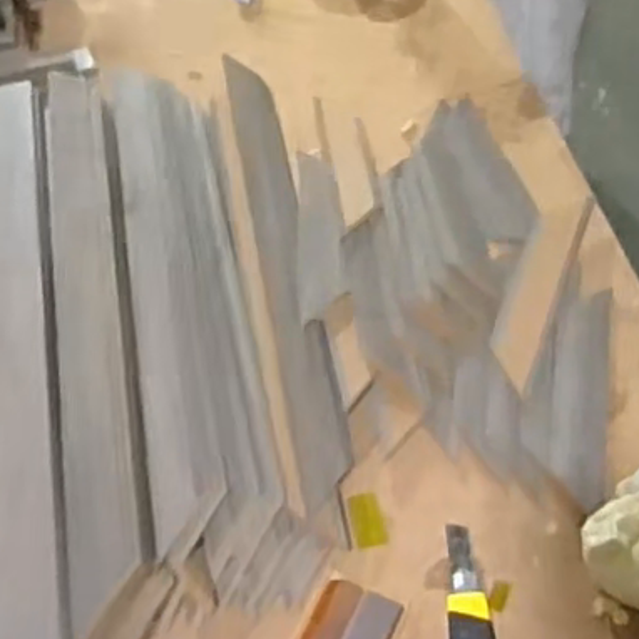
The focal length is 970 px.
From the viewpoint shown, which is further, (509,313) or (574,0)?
(574,0)

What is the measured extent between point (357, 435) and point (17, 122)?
0.400 m

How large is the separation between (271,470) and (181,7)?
2.077 feet

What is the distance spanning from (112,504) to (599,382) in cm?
39.5

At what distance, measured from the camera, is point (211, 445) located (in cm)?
74.0

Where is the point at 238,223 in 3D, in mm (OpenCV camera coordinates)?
(-73, -87, 882)

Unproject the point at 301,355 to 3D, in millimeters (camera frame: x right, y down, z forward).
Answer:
(-14, 29, 804)

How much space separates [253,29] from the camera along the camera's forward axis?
1.102 meters

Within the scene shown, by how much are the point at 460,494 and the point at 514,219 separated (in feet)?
0.891

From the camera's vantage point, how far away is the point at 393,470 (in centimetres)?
77.5

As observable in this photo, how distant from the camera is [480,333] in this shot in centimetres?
81.2

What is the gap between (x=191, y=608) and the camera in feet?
2.329

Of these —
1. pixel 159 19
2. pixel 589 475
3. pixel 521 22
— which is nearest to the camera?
pixel 589 475

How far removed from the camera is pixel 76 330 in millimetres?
733

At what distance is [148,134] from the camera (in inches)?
36.05

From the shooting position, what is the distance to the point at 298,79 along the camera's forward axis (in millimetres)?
1044

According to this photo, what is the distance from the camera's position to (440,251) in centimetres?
85.5

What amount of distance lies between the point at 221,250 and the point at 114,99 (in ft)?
0.686

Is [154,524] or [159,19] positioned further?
[159,19]

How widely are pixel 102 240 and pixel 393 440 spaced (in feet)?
0.922

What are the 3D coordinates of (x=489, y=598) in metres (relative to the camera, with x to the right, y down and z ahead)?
(0.123, 0.200, 0.716)

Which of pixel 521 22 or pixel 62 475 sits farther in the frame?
pixel 521 22

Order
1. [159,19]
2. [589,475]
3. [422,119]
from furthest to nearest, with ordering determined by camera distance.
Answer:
[159,19] → [422,119] → [589,475]
